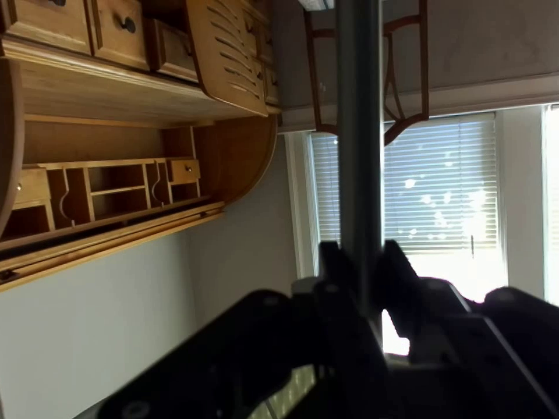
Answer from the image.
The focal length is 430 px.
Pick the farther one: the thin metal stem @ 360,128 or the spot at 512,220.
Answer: spot at 512,220
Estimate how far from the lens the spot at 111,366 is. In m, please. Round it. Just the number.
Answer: 1.5
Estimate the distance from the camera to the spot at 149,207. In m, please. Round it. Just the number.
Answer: 1.4
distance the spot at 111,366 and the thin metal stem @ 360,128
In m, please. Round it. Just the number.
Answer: 1.6
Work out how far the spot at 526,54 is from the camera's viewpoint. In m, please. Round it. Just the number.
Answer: 1.3
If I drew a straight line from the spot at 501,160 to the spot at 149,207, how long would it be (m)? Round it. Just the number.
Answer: 1.2
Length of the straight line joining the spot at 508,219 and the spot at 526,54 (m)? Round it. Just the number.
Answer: 0.5
